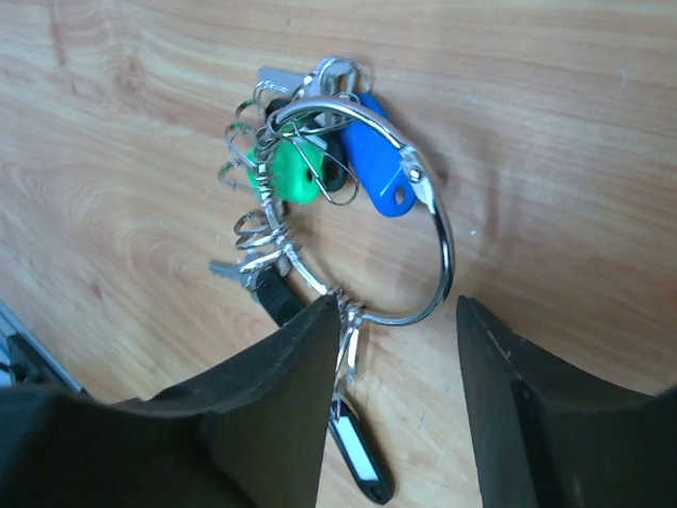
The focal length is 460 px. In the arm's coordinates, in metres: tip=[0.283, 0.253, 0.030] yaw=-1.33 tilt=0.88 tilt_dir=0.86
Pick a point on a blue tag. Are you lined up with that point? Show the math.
Blue tag: pixel (376, 159)
Going straight down, the gripper lands at: (414, 293)
Error right in the image ≈ -0.006 m
Error up in the image ≈ 0.047 m
Image right, in the arm's axes = (cos(yaw), sin(yaw)) = (cos(-1.33), sin(-1.33)) = (0.238, -0.971)
Image up, in the arm's axes = (-sin(yaw), cos(yaw)) = (0.971, 0.238)
Move = error right · image right + error up · image up = -0.006 · (0.238, -0.971) + 0.047 · (0.971, 0.238) = (0.044, 0.017) m
New position = tip + move = (0.283, 0.253) + (0.044, 0.017) = (0.327, 0.270) m
Distance to move = √(0.044² + 0.017²) = 0.047 m
Lined up (within 0.02 m)? 0.047 ≥ 0.02, so no
